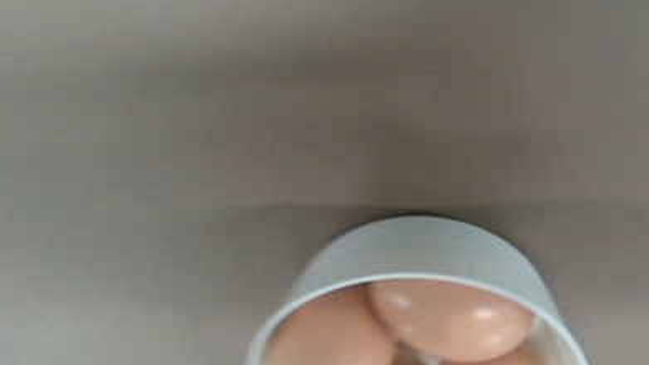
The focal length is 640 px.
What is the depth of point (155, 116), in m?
0.212
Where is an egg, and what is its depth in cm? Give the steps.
Position in the image: (450, 321)
Opposite edges: (371, 301), (524, 339)
Apparent size = √((524 − 371)² + (339 − 301)²) = 158 px
Real size ≈ 5.2 cm
Depth = focal length × real size / apparent size = 640 × 5.2 / 158 = 21.1 cm
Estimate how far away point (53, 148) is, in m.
0.221
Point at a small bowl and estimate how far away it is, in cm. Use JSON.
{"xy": [435, 248], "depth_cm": 20.5}
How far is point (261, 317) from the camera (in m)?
0.270
